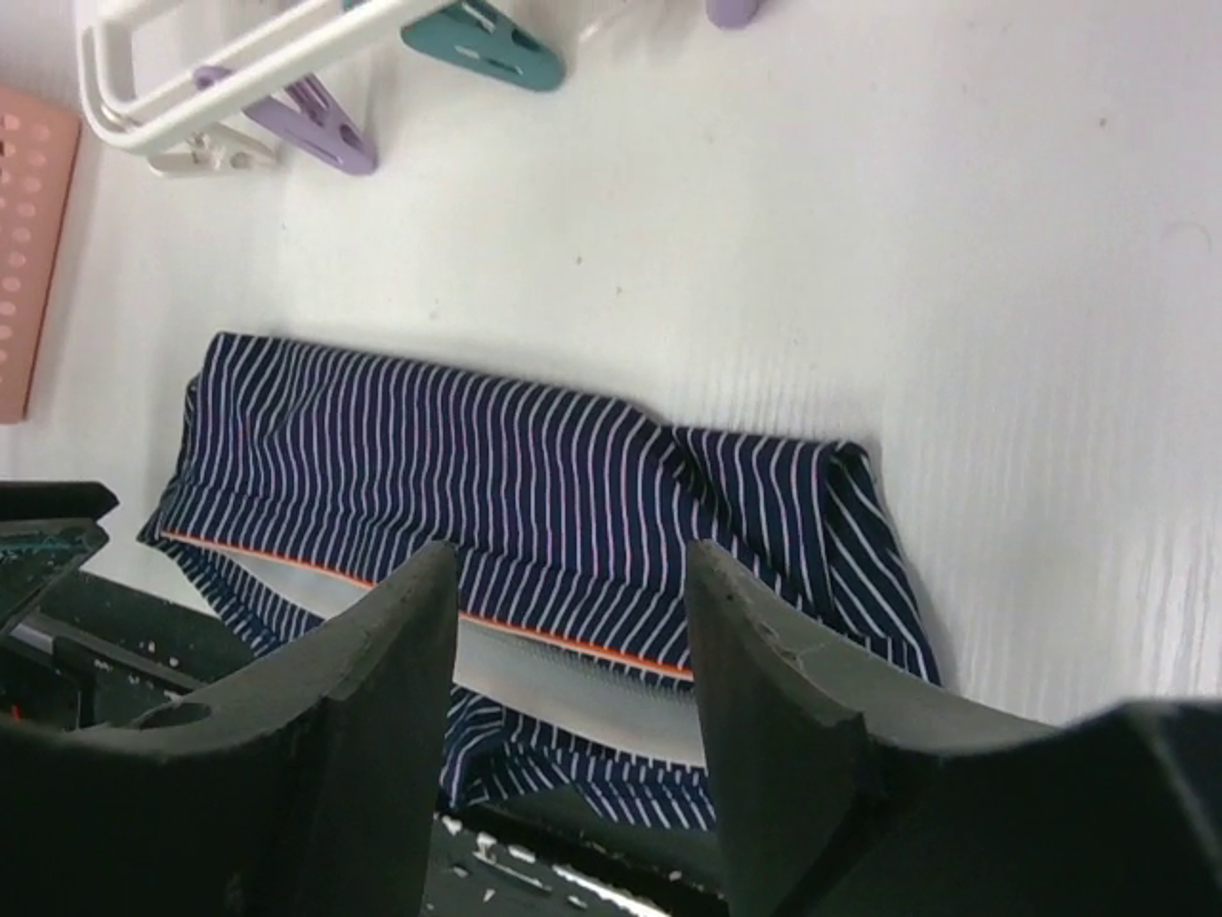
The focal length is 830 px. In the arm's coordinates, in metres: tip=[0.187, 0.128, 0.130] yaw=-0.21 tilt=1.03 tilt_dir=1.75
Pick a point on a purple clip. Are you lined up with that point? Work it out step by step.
Purple clip: pixel (319, 128)
Going straight down, the gripper lands at: (770, 527)
Offset right in the image ≈ -0.175 m
Offset up in the image ≈ 0.153 m
Image right, in the arm's axes = (cos(yaw), sin(yaw)) = (cos(-0.21), sin(-0.21)) = (0.978, -0.208)
Image up, in the arm's axes = (-sin(yaw), cos(yaw)) = (0.208, 0.978)
Move = offset right × image right + offset up × image up = -0.175 × (0.978, -0.208) + 0.153 × (0.208, 0.978) = (-0.139, 0.186) m
New position = tip + move = (0.187, 0.128) + (-0.139, 0.186) = (0.048, 0.314) m
Length of the move = √((-0.139)² + 0.186²) = 0.232 m
Lined up (within 0.02 m)? 0.232 ≥ 0.02, so no
